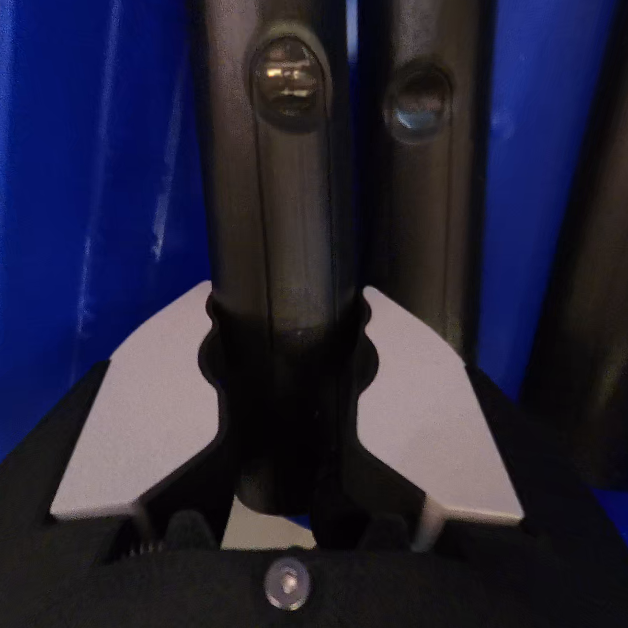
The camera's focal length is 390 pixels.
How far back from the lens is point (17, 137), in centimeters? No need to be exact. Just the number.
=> 8
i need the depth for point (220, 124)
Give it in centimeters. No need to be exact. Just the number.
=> 9
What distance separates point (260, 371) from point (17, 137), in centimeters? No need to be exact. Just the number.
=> 8
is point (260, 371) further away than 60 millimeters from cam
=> Yes
